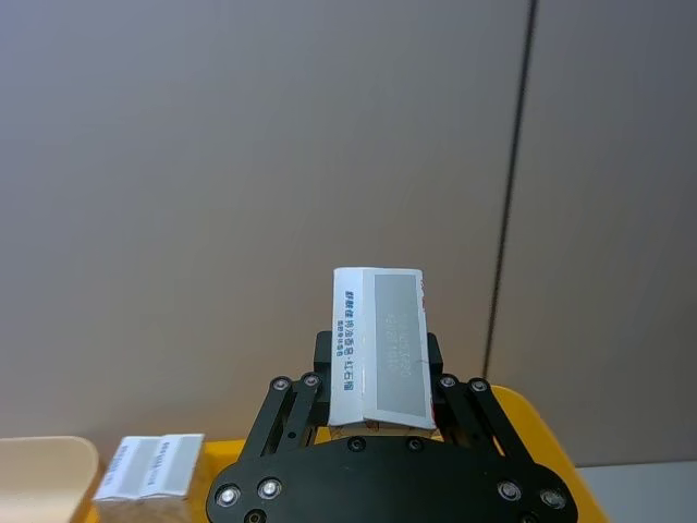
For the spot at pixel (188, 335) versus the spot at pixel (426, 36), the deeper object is the spot at pixel (188, 335).
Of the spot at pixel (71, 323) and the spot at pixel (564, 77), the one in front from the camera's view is the spot at pixel (564, 77).
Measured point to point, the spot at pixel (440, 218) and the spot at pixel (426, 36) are 12.6 centimeters apart.
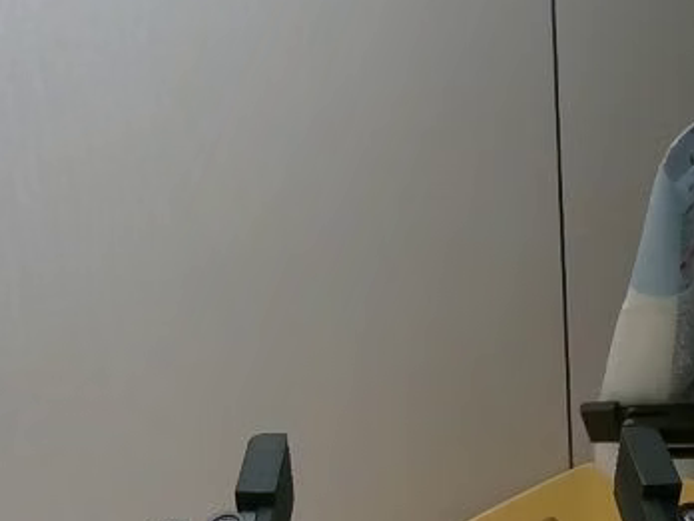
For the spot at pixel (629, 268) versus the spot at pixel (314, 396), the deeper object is the spot at pixel (629, 268).
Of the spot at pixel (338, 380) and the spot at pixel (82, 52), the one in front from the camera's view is the spot at pixel (82, 52).
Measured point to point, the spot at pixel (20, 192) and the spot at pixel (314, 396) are 20.1 centimeters apart.
